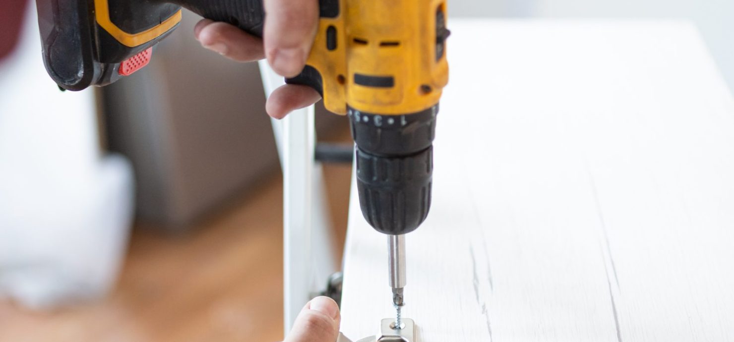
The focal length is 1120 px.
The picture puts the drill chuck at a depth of 61.6 centimetres.
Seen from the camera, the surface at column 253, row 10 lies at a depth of 65.7 centimetres.
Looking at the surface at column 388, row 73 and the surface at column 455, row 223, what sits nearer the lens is the surface at column 388, row 73.
